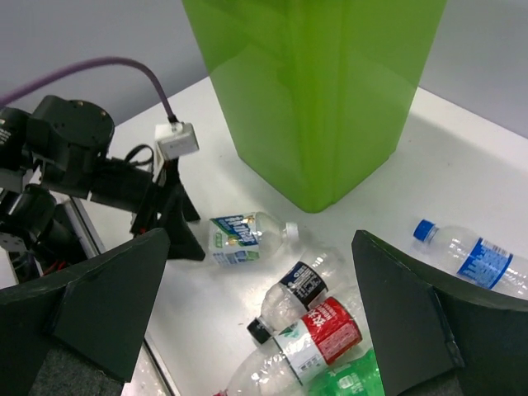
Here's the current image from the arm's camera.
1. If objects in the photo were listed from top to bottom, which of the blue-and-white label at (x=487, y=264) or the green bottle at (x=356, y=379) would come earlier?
the blue-and-white label
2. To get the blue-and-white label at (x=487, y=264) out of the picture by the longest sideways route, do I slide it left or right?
left
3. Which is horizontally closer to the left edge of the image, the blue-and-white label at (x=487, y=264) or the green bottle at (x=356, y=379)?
the green bottle
